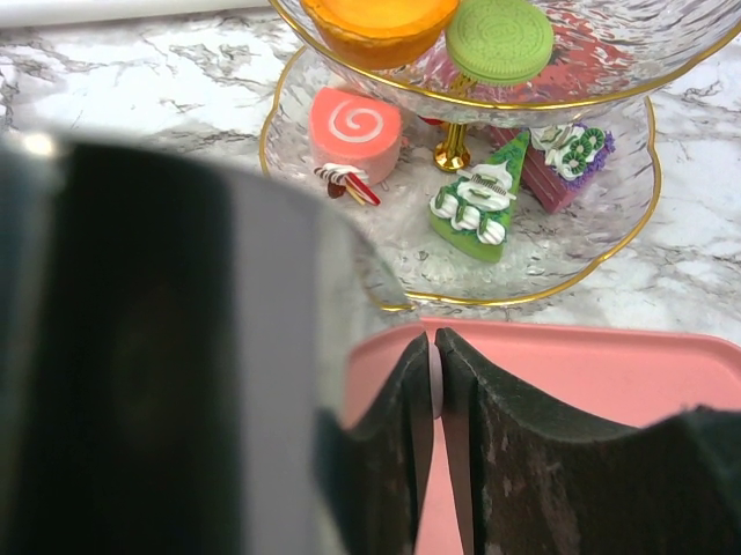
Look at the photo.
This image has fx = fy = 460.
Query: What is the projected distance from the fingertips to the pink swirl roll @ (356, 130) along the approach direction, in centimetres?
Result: Roughly 16.3 cm ahead of the tips.
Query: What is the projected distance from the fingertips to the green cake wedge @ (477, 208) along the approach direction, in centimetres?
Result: Roughly 10.7 cm ahead of the tips.
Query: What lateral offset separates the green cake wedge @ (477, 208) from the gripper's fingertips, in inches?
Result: Approximately 2.5 in to the right.
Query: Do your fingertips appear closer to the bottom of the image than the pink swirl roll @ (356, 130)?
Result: Yes.
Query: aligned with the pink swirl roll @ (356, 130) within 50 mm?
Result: yes
